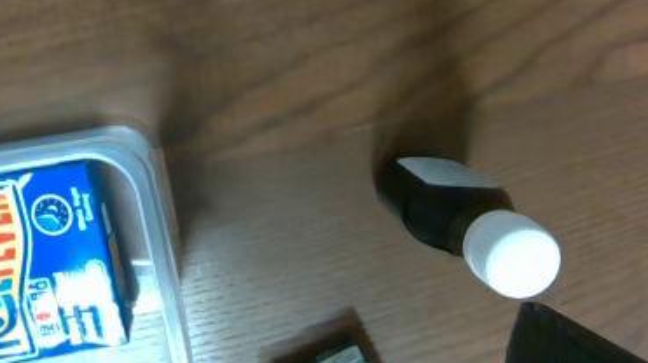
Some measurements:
**Question:** From where the camera sits, does point <147, 142> lie nearer than point <428, 292>? Yes or no?
**Answer:** Yes.

**Question:** Who's farther from the camera here, point <2, 61> or point <481, 161>?
**Answer:** point <481, 161>

**Question:** Measure how far point <280, 77> and point <84, 213> are from each other. (in cm) Leave out the unit.
**Answer:** 12.5

**Question:** What's the camera's distance to point <280, 77>? (in cm) Leave out the unit.
**Answer:** 30.5

